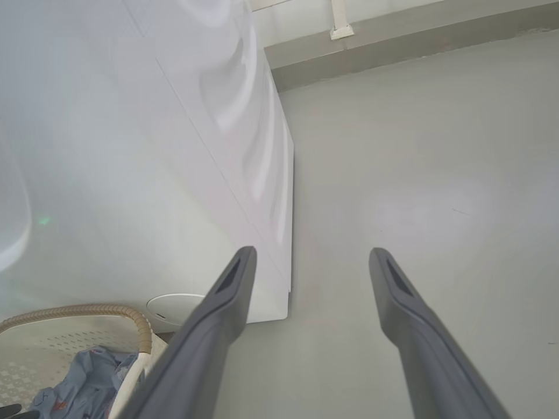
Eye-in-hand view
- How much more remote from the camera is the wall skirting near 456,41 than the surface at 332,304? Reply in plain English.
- 32.0 cm.
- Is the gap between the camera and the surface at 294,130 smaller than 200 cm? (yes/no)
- yes
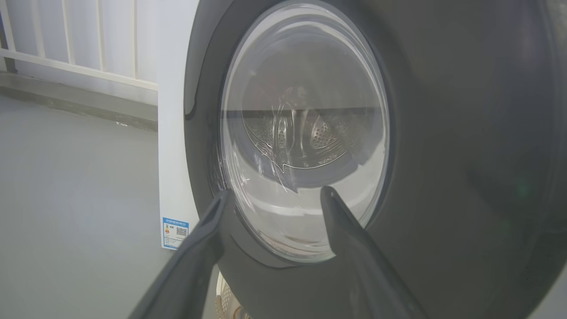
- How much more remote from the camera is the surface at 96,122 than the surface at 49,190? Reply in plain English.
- 45.7 cm.
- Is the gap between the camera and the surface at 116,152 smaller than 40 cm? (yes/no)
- no
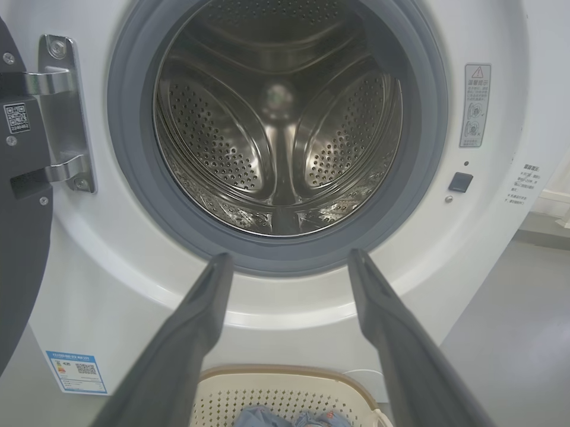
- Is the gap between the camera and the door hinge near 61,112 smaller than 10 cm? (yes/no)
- no
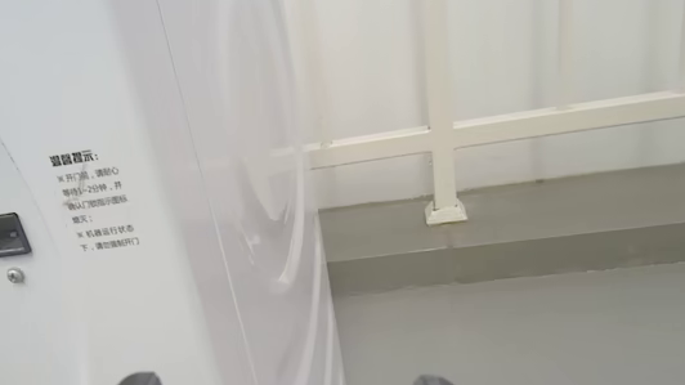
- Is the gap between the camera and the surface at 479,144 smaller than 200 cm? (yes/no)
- yes
